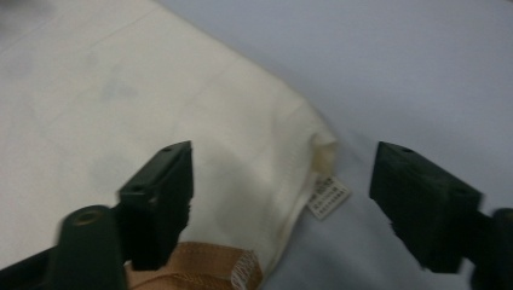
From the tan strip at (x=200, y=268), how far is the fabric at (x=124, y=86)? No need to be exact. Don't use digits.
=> Four inches
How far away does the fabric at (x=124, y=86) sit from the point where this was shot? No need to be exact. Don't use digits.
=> Six inches
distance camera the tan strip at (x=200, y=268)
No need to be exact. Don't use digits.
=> Four inches
